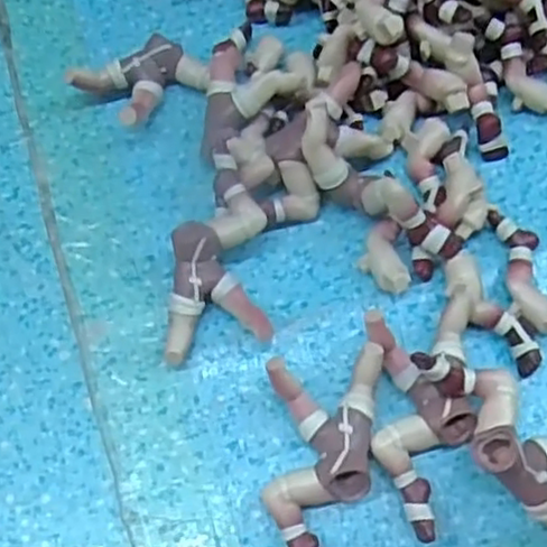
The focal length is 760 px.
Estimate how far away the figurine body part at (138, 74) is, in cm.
23.1
